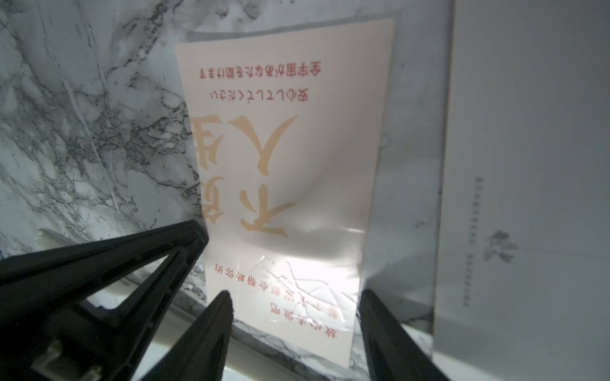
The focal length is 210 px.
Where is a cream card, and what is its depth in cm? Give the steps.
Pixel: (287, 94)
Edge pixels: (284, 32), (323, 356)
Size in the image = √((323 − 284)² + (356 − 32)²) = 326 px
Real size ≈ 15.1 cm
Depth = focal length × real size / size in the image = 210 × 15.1 / 326 = 9.7 cm
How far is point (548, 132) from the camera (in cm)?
6.2
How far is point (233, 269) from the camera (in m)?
0.133
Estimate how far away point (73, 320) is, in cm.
8.7
